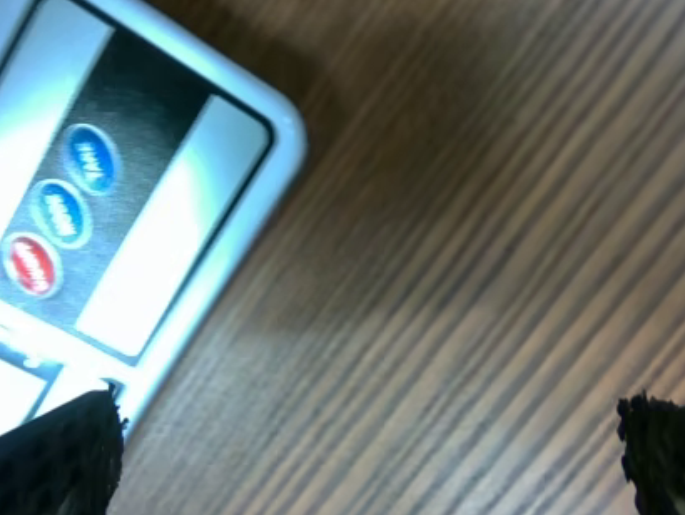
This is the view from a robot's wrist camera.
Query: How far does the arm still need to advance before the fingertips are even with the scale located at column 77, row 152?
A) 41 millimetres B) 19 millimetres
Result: A
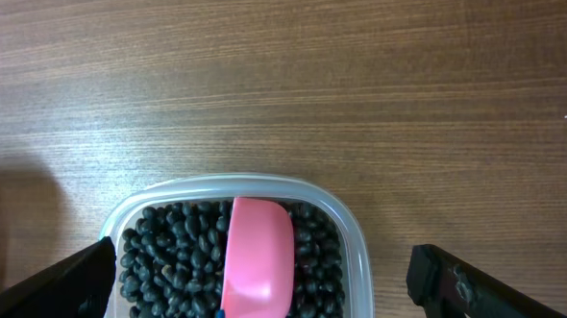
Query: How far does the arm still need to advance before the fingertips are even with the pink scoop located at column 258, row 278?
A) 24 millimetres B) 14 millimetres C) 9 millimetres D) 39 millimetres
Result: D
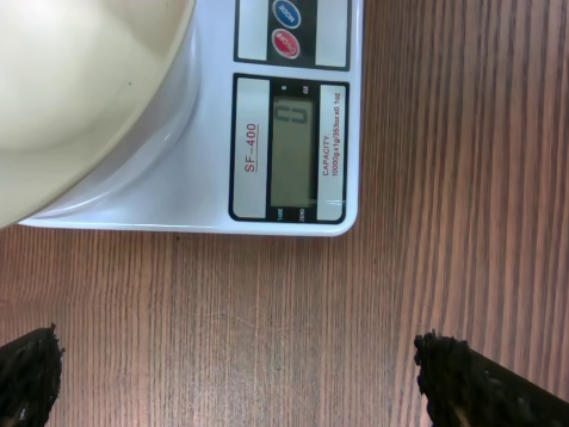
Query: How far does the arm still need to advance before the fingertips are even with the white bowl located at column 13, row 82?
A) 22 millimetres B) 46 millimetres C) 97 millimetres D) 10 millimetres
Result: C
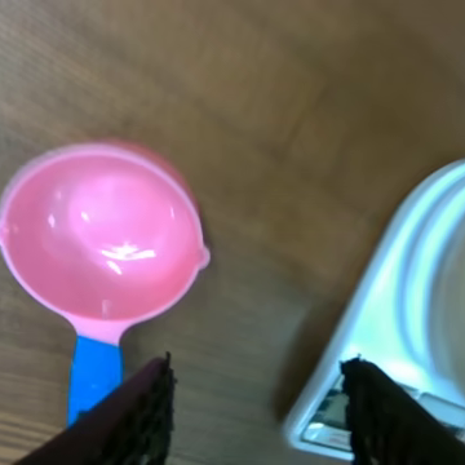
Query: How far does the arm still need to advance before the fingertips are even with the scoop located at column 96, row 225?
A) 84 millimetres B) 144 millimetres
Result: A
